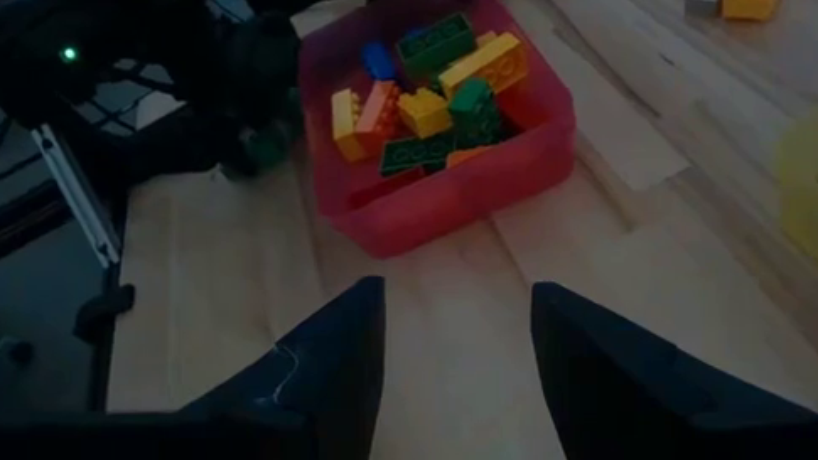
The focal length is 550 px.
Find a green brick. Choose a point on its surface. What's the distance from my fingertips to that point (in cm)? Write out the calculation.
Where the fingertips would meet: pixel (466, 298), depth ≈ 10.9 cm
Green brick: pixel (439, 44), depth ≈ 47.0 cm
Forward = object depth - fingertip depth = 47.0 - 10.9 = 36.1 cm
Right of the fingertips ≈ 1.2 cm
Down from the fingertips ≈ -15.6 cm
Straight-line distance = √(forward² + right² + down²) = √(36.1² + 1.2² + (-15.6)²) = 39.3 cm
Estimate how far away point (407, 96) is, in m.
0.462
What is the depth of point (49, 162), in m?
0.536
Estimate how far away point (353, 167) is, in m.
0.471
